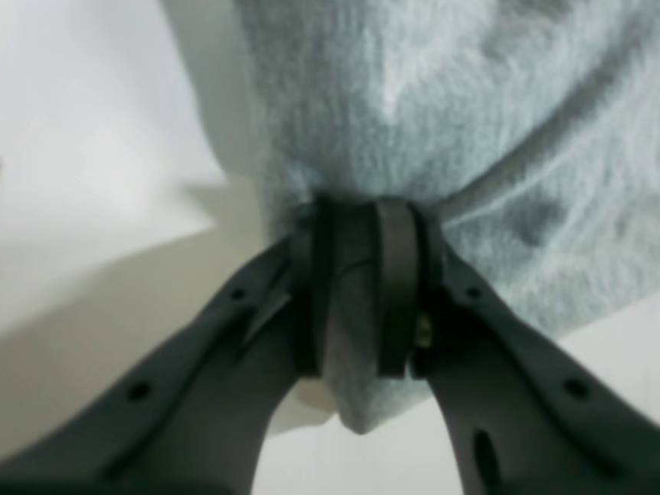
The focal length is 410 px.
[request] Which of pixel 133,338 and pixel 218,318 is at the greater distance from the camera?
[reply] Pixel 133,338.
[request] Measured from the camera, is the white table at 19,111 farther than pixel 353,479?
[reply] No.
[request] How far does pixel 162,72 lie from the point of view of this shot?
[reply] Approx. 4.3in.
[request] Give an estimate of the distance between the white table at 19,111 and pixel 447,193.
[reply] Approx. 4.4in.
[request] From where this photo was taken, how far away is pixel 298,46?
[reply] Approx. 4.0in.
[request] Guess how far pixel 447,193 is from the lens.
[reply] Approx. 4.8in.
[request] dist pixel 298,46 to pixel 162,72?
[reply] Approx. 1.4in.
